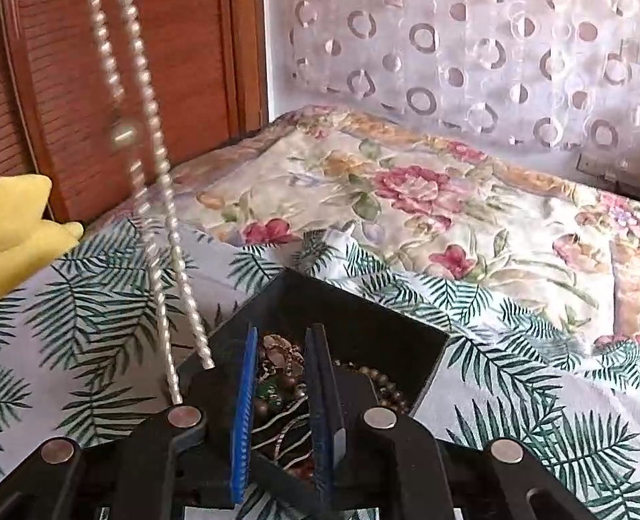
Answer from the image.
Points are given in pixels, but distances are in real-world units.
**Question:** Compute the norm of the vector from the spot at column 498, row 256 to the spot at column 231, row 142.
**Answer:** 89.6cm

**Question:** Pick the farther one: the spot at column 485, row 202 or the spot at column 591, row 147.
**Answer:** the spot at column 591, row 147

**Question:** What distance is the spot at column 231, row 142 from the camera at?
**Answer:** 129.5cm

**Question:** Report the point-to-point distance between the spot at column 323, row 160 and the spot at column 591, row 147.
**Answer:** 137.8cm

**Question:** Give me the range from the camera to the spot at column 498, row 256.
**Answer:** 85.9cm

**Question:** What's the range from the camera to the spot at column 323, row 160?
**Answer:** 117.0cm

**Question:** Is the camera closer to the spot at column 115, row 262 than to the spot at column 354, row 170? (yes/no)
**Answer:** yes

